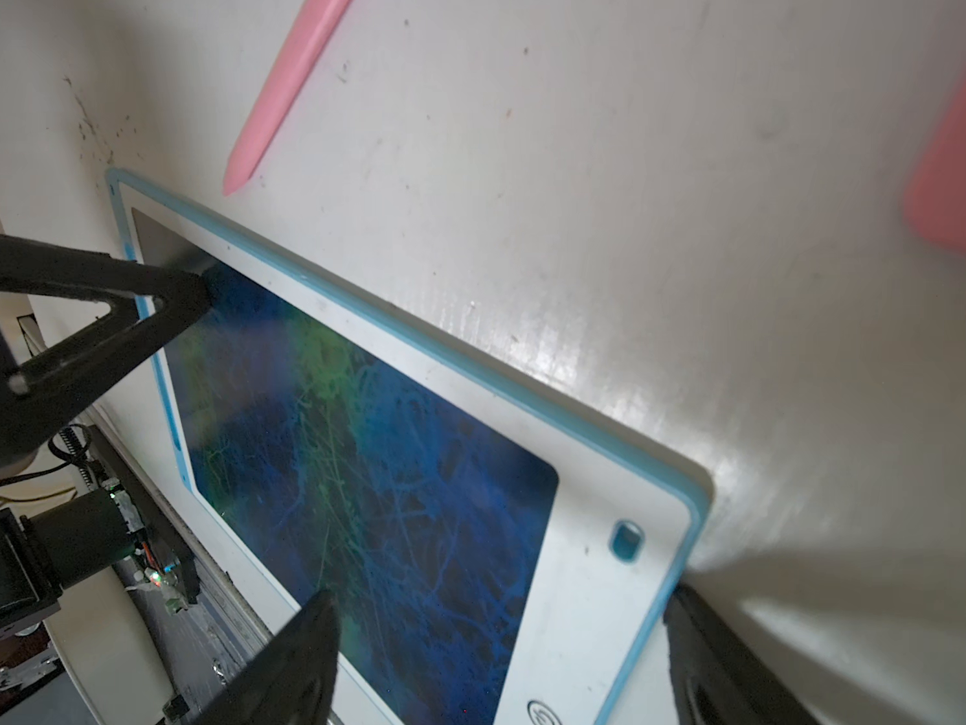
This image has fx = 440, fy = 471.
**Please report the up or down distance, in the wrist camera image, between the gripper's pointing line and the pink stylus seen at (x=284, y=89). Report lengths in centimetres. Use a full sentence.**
Aligning the fingers with the pink stylus seen at (x=284, y=89), as seen in the wrist camera, takes a vertical move of 9.9 cm up.

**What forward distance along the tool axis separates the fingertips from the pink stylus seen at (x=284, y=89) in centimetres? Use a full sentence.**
The along-axis distance from the fingertips to the pink stylus seen at (x=284, y=89) works out to 6.9 cm.

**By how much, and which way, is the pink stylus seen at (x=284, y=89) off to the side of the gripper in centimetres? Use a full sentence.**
To be in line with the pink stylus seen at (x=284, y=89), the fingertips should slide 5.6 cm left.

